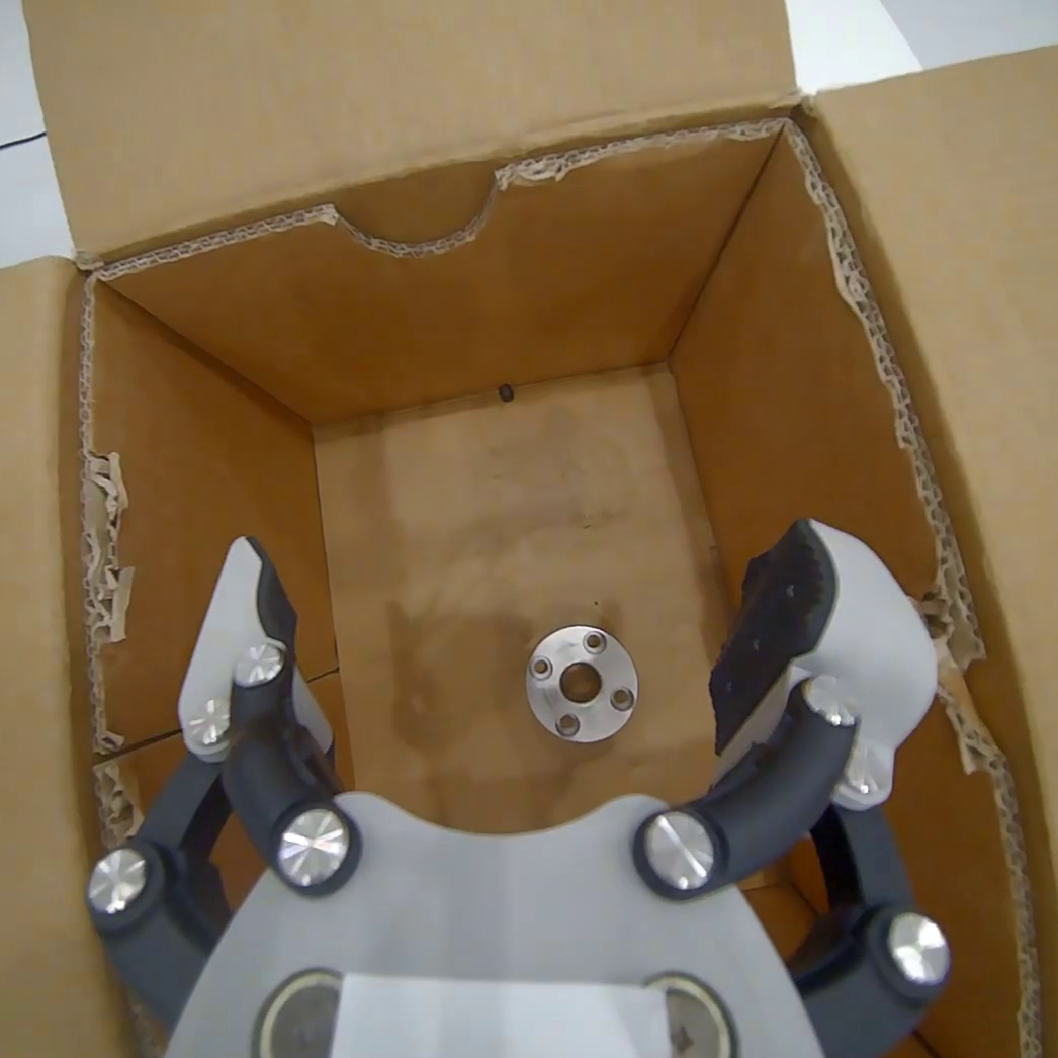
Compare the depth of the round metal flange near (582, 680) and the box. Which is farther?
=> the round metal flange
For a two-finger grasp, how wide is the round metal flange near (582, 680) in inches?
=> 2.1 inches
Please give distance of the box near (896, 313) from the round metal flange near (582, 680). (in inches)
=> 7.7 inches
